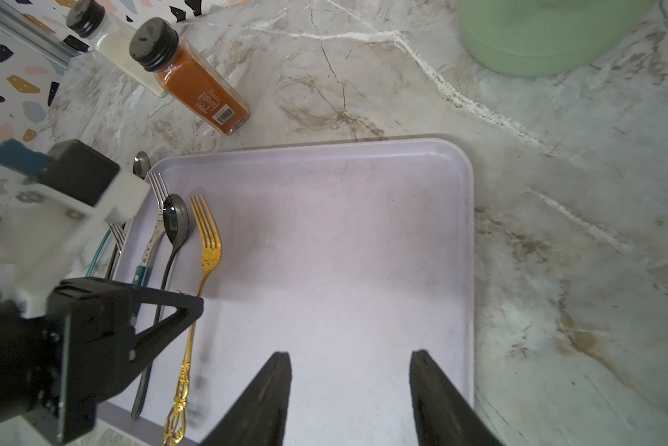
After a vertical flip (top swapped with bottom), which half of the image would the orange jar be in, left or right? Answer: Left.
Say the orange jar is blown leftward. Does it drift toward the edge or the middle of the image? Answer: The edge.
